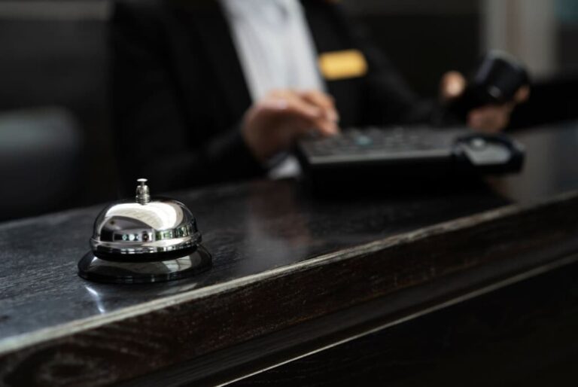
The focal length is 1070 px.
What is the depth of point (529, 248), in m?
0.846
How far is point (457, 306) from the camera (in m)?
0.822
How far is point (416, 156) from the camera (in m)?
0.925
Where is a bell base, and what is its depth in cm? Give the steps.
Location: (143, 268)
Opposite edges: (78, 272), (211, 265)
Apparent size = √((211 - 78)² + (272 - 265)²) = 133 px
Physical size ≈ 8.5 cm
Distance from the camera = focal length × physical size / apparent size = 1070 × 8.5 / 133 = 68.4 cm
